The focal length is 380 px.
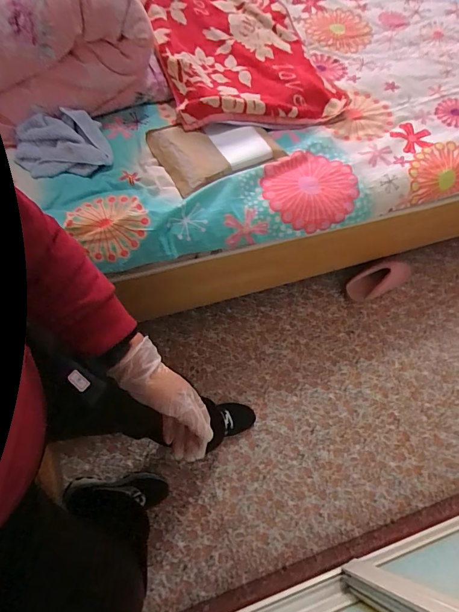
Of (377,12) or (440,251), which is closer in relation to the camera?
(377,12)

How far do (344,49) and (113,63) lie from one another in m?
0.634

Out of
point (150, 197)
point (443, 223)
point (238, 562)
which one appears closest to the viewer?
point (150, 197)

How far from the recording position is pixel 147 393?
452 millimetres

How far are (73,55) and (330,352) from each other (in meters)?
0.982

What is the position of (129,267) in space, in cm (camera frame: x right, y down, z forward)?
(-19.4, -7.4, 74.3)

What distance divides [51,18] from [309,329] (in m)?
0.968

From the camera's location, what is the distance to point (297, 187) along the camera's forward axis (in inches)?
31.76

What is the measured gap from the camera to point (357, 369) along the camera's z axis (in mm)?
1153

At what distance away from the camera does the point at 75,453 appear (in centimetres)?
99.7

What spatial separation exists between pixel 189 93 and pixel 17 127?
368 mm

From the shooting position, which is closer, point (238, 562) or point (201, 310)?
point (238, 562)

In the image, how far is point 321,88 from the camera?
912 mm

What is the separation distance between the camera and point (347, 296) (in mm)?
1248

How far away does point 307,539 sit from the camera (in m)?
0.954

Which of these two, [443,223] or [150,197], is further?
[443,223]

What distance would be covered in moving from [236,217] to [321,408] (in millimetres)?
625

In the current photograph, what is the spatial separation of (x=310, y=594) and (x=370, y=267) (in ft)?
2.877

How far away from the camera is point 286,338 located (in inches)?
46.73

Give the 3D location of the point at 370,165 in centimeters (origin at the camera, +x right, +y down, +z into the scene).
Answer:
(31.1, -31.0, 84.9)

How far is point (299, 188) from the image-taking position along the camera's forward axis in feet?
2.641

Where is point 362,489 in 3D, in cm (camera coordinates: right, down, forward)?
(35.0, 48.1, 100.8)

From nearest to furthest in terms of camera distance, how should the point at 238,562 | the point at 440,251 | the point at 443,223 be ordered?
1. the point at 238,562
2. the point at 443,223
3. the point at 440,251
